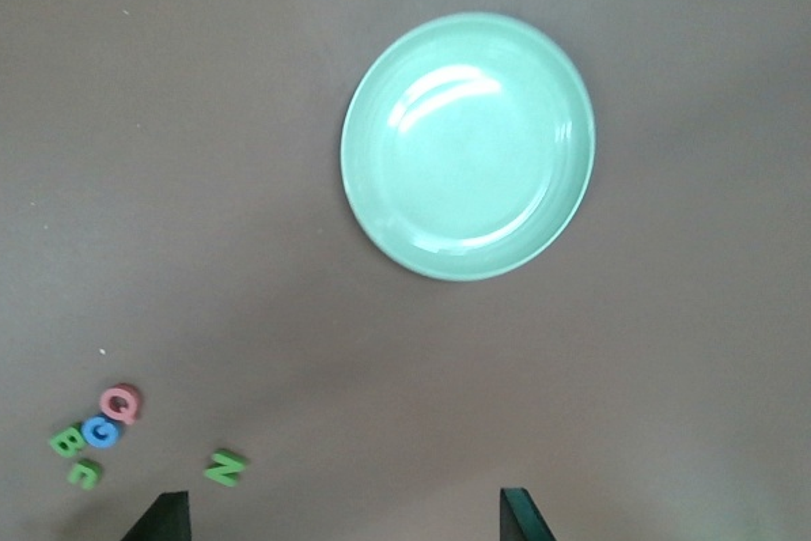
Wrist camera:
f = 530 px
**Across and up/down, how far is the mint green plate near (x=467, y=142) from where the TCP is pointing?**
Right 8.5 cm and up 16.3 cm

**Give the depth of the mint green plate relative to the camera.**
Roughly 42.5 cm

